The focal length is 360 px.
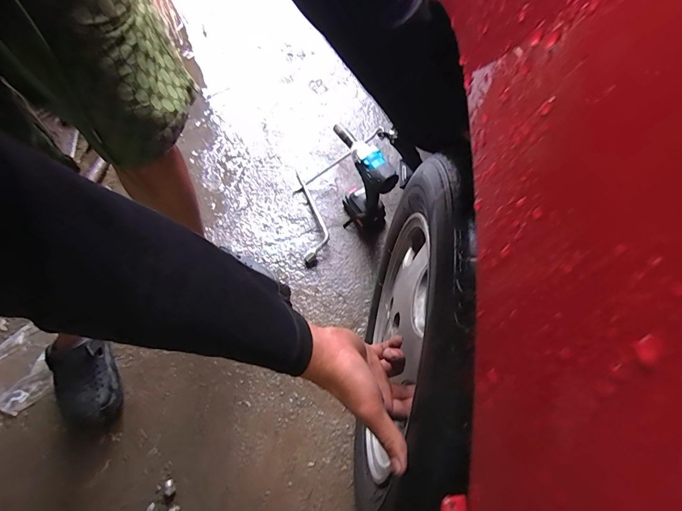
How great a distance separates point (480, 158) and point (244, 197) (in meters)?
0.937

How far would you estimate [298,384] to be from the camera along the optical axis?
0.798 m

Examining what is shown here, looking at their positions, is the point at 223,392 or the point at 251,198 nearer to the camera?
the point at 223,392

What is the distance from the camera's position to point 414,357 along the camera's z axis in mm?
425

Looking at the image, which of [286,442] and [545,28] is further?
[286,442]

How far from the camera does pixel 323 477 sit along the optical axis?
2.350 feet

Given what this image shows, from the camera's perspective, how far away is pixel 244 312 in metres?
0.294

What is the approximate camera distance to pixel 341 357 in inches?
13.25

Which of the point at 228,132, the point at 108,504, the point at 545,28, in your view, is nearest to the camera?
the point at 545,28

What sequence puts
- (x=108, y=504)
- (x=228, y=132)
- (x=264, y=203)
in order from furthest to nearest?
(x=228, y=132) → (x=264, y=203) → (x=108, y=504)

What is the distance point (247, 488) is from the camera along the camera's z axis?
27.68 inches

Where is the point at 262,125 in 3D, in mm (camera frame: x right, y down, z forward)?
(-254, -421, 1155)

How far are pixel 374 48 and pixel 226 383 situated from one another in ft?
2.381

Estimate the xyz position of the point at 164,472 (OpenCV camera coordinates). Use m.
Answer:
(-0.353, 0.435, 0.716)

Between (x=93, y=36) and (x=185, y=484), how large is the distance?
0.766 m

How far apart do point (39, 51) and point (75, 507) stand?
0.796 m

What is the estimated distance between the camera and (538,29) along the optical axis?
11.4 cm

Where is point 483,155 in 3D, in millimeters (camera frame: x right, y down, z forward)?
(59, -41, 147)

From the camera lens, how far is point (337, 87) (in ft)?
4.002

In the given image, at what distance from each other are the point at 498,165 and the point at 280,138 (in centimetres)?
107.5

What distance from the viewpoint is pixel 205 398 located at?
0.786 m

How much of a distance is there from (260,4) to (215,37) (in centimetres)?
49.6

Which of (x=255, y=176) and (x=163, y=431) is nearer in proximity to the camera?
(x=163, y=431)
